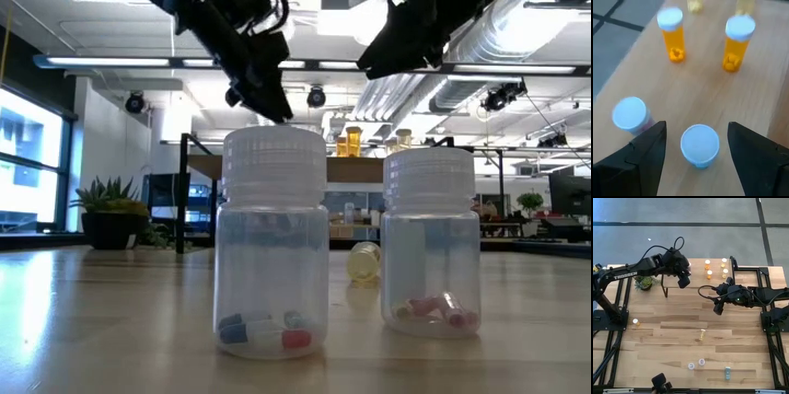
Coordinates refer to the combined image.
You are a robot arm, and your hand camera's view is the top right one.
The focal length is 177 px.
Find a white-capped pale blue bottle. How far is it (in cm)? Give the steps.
Position in the image: (699, 146)
Edges: (688, 160), (712, 128)
Apparent span = sqrt((712 - 688)^2 + (160 - 128)^2) = 40 px
Physical span ≈ 2.7 cm
Distance = focal length * physical span / apparent span = 177 * 2.7 / 40 = 11.9 cm
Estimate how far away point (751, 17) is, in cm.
24.6
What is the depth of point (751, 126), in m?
0.180
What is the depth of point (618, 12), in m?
1.758
